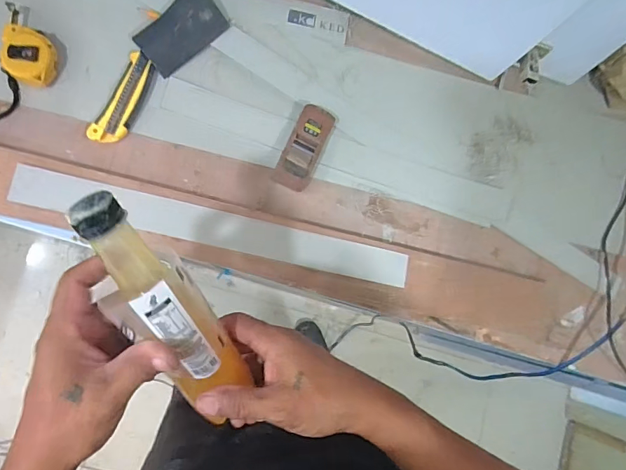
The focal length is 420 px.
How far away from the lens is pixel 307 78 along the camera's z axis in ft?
1.96

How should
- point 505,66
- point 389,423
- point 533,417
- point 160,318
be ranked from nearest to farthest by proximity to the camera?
point 160,318, point 389,423, point 505,66, point 533,417

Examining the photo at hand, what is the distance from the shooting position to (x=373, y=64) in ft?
2.03

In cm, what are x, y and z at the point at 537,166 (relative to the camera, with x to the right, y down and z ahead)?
(33.8, -10.4, 68.2)

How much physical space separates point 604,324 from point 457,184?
0.29 meters

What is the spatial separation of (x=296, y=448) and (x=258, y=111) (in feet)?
1.38

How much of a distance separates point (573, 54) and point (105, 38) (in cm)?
63.2

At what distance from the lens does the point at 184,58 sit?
1.783 ft

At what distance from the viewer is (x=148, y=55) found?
52.2cm

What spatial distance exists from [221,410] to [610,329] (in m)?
0.58

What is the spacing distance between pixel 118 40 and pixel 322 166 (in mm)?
322

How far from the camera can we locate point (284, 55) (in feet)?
1.94

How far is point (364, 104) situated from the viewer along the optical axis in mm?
620

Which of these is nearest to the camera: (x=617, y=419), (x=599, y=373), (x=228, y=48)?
(x=228, y=48)

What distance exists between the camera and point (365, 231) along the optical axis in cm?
59.8

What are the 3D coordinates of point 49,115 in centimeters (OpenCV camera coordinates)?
(-33.4, -15.1, 50.9)

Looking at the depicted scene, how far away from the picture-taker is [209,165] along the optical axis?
0.56 meters

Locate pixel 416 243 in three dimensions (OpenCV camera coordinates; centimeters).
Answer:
(14.7, 1.3, 62.7)

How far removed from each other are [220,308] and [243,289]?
9.8 centimetres

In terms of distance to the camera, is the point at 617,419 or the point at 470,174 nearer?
the point at 470,174

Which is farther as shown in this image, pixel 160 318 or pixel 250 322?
pixel 250 322

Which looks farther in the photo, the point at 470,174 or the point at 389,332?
the point at 389,332

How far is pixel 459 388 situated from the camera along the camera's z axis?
145.9 cm
